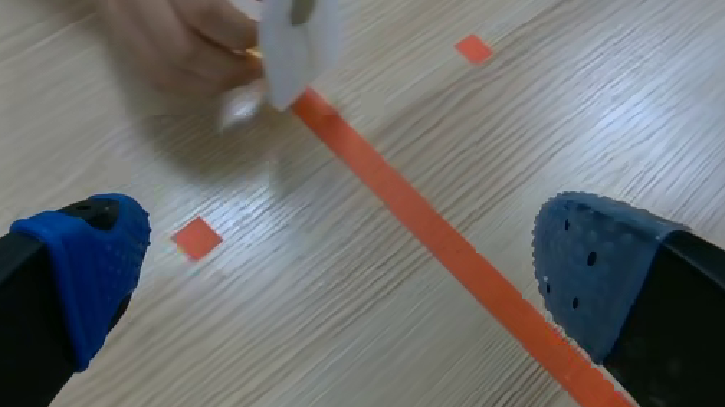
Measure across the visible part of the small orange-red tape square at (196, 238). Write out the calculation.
Real size ≈ 1.9 cm
Edges: (184, 251), (209, 226)
Size in pixels = sqrt((209 - 184)^2 + (251 - 226)^2) = 35 px
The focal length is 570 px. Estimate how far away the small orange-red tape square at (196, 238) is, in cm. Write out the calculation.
Distance from the camera = focal length * real size / size in pixels = 570 * 1.9 / 35 = 30.9 cm
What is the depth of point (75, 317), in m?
0.097
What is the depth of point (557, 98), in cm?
34.8
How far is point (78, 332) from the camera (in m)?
0.098
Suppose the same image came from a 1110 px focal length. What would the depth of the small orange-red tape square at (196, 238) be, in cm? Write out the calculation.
Distance from the camera = focal length * real size / size in pixels = 1110 * 1.9 / 35 = 60.3 cm
